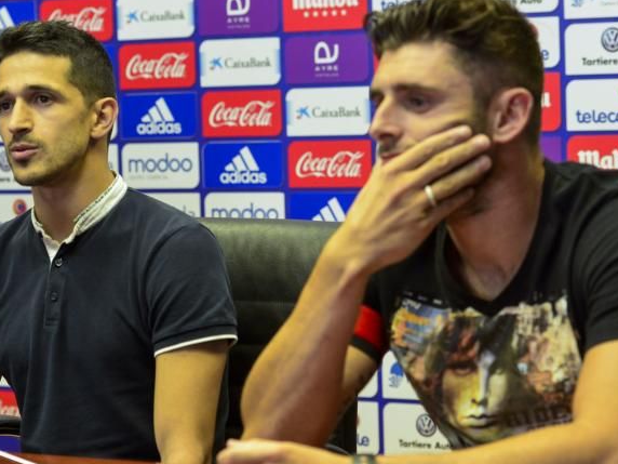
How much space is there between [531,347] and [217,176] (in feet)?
8.65

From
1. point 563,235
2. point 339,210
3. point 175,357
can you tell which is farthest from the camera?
point 339,210

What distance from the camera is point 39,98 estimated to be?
280cm

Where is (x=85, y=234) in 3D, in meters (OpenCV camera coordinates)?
(-0.42, 0.00, 2.67)

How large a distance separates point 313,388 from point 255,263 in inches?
27.7

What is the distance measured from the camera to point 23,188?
4735 millimetres

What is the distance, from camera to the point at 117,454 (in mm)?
2590

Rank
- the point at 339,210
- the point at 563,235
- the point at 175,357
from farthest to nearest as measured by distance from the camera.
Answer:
the point at 339,210 > the point at 175,357 > the point at 563,235

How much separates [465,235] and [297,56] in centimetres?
241

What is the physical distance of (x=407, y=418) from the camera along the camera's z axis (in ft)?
13.8

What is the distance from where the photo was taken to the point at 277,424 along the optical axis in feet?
6.50

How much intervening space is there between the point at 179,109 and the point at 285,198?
18.0 inches

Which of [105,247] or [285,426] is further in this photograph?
[105,247]

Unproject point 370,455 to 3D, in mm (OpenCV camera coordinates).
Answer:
(70, 257, 1648)

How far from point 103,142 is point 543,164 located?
107 centimetres

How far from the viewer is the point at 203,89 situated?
4.47m

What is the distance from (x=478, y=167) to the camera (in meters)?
1.95

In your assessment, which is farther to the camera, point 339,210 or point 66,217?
point 339,210

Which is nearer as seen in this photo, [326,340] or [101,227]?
[326,340]

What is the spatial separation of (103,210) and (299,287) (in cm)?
41

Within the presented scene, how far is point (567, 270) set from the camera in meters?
1.92

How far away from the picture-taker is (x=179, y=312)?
8.25 ft

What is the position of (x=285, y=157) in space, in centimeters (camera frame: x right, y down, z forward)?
(-7, -23, 438)
